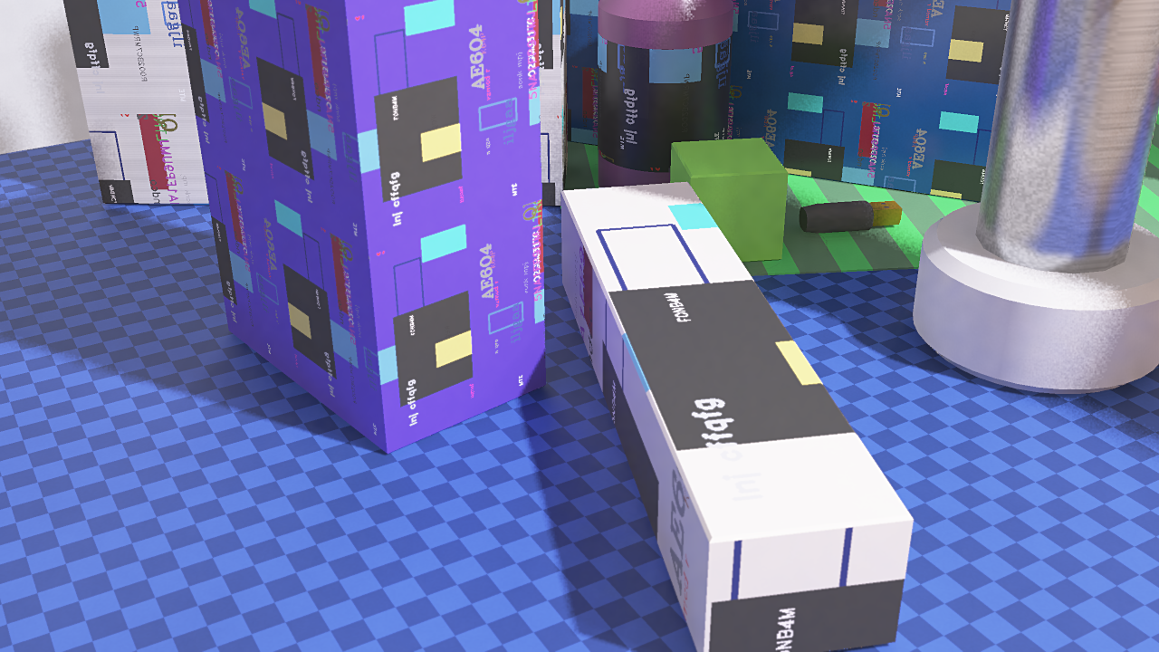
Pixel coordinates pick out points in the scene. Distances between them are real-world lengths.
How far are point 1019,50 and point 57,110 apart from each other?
0.69 metres

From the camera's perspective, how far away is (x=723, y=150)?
47.5 centimetres

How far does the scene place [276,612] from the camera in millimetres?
305

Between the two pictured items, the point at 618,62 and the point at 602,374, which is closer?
the point at 602,374

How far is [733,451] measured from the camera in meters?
0.30

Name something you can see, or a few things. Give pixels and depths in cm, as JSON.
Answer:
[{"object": "plug", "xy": [848, 215], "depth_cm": 49.0}, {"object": "block", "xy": [737, 191], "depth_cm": 45.8}]

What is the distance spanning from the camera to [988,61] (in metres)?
0.49

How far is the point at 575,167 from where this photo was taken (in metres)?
0.56

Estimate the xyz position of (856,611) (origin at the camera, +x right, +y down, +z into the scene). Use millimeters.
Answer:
(62, 64, 286)

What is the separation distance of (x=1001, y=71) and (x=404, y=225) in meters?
0.19

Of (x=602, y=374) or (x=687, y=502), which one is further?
(x=602, y=374)

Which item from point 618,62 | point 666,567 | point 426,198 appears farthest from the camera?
point 618,62

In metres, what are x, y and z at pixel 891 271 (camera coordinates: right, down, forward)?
(0.114, -0.020, 0.467)

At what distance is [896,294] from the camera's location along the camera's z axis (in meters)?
0.45

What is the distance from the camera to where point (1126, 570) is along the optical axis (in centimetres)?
31.7

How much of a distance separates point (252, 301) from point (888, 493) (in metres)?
0.22

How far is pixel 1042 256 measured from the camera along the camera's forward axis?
38.5 centimetres

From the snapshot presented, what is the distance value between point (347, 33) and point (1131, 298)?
9.33 inches
